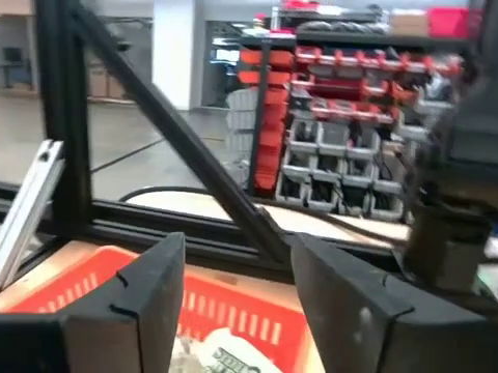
In the gripper's forward direction, the gap from the tips to the basket at (218, 307) measures 7.5 cm.
The in-plane displacement between the gripper axis and the basket at (218, 307) amounts to 0.2 cm to the left and 8.8 cm down.
